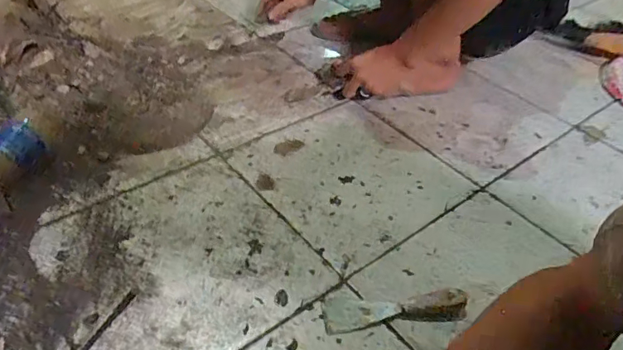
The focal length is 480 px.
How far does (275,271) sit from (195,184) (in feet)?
0.63

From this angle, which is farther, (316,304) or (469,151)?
(469,151)

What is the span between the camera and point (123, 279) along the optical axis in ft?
1.88

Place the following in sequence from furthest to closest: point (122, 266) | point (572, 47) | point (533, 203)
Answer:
point (572, 47) → point (533, 203) → point (122, 266)

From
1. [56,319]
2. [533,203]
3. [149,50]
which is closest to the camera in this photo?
[56,319]

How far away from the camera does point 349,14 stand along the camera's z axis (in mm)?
1147

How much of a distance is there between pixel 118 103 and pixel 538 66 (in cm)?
87.2

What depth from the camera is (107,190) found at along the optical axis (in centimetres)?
68.0

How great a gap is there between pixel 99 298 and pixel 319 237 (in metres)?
0.28

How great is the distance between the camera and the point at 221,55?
1000mm

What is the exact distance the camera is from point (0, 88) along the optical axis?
0.83m

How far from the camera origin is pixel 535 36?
3.624ft

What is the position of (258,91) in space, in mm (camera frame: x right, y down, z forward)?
(-101, -157, 897)

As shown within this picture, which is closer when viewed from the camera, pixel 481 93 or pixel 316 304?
pixel 316 304

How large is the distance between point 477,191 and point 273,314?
382 mm

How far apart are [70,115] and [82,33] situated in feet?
0.80

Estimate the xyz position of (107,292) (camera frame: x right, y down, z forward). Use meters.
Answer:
(-0.240, 0.138, 0.558)

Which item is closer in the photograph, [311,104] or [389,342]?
[389,342]

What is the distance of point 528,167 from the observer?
2.694ft

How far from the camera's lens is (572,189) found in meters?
0.78

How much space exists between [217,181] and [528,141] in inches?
21.97

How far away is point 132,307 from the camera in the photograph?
21.48 inches

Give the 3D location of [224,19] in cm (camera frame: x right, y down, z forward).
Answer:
(-20.5, -36.8, 112.3)
